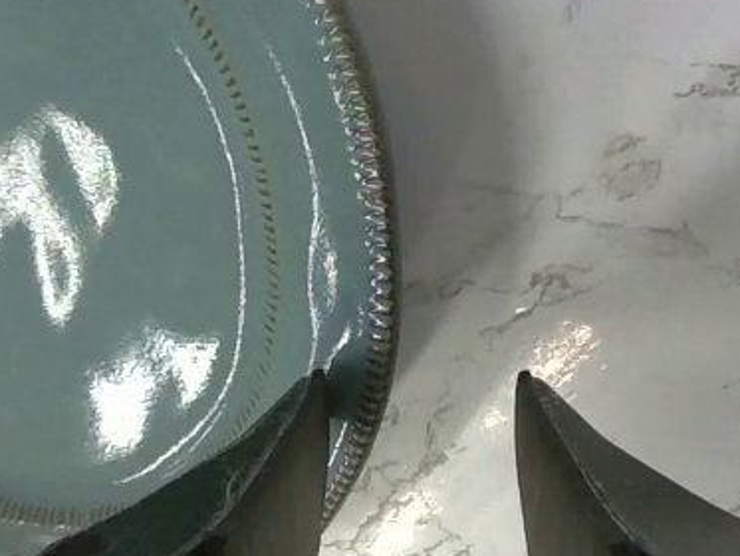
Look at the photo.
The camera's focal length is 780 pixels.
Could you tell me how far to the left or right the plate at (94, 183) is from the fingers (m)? left: 0.079
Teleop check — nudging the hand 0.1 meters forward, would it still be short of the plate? No.
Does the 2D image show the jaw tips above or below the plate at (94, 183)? Below.
